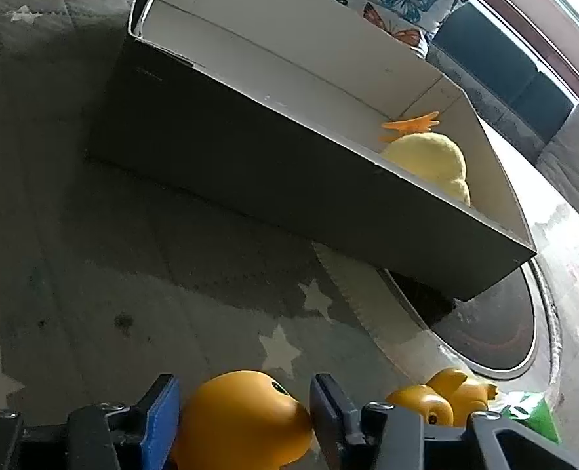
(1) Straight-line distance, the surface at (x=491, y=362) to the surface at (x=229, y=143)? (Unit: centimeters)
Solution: 24.2 centimeters
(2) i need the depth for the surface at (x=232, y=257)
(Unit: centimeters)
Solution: 23.6 centimeters
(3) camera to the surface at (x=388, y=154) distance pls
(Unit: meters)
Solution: 0.331 meters
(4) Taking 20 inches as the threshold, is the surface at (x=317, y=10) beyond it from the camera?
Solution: No
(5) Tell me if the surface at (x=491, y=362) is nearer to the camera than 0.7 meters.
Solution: Yes
